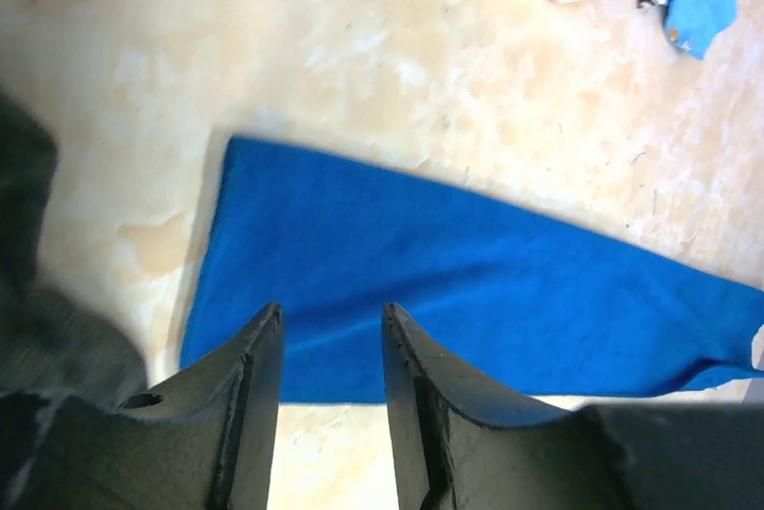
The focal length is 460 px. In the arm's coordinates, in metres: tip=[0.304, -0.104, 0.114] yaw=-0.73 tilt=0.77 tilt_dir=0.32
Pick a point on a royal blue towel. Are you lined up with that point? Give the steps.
Royal blue towel: pixel (567, 310)
Spot straight below the gripper: (247, 254)
Offset right in the image ~ 0.268 m
Offset up in the image ~ -0.074 m
Image right, in the arm's axes = (cos(yaw), sin(yaw)) = (cos(-0.73), sin(-0.73)) = (0.745, -0.667)
Image up, in the arm's axes = (-sin(yaw), cos(yaw)) = (0.667, 0.745)
Move = offset right * image right + offset up * image up = 0.268 * (0.745, -0.667) + (-0.074) * (0.667, 0.745) = (0.150, -0.234) m
Target = tip + move = (0.304, -0.104) + (0.150, -0.234) = (0.454, -0.338) m
Length of the move = sqrt(0.150**2 + (-0.234)**2) = 0.278 m
Lined up (within 0.02 m)? 0.278 >= 0.02, so no
